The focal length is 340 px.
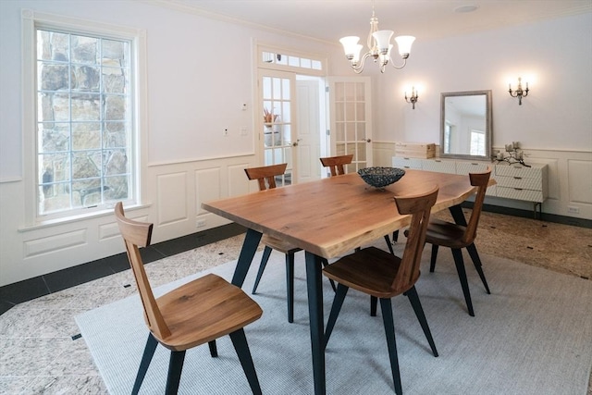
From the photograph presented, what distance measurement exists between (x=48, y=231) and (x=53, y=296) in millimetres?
667

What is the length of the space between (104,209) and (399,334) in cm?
289

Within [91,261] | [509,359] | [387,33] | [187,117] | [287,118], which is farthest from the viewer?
[287,118]

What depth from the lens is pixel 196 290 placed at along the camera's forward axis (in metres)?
1.63

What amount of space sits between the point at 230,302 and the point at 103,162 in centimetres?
259

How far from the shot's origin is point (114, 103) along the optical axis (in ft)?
11.2

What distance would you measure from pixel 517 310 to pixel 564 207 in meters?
2.92

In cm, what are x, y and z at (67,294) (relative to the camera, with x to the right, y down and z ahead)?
(-172, 73, 260)

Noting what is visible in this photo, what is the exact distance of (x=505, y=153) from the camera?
4.69 meters

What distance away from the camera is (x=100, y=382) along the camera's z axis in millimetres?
1682

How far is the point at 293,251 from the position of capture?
2.20 m

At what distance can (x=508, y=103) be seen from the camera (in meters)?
4.63

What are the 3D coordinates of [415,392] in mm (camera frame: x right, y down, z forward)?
(549, 895, 1579)

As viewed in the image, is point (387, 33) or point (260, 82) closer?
point (387, 33)

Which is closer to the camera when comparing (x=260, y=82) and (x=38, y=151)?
(x=38, y=151)

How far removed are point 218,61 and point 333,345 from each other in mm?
3420

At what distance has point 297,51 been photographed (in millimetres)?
4934

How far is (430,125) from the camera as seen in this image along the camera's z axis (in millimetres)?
5480

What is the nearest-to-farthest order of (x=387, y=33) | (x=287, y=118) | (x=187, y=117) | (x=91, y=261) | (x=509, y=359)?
(x=509, y=359)
(x=387, y=33)
(x=91, y=261)
(x=187, y=117)
(x=287, y=118)

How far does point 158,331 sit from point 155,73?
3047mm

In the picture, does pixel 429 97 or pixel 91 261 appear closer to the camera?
pixel 91 261

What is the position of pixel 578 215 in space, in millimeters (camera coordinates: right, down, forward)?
(3477, 216, 4238)

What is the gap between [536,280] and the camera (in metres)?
2.66
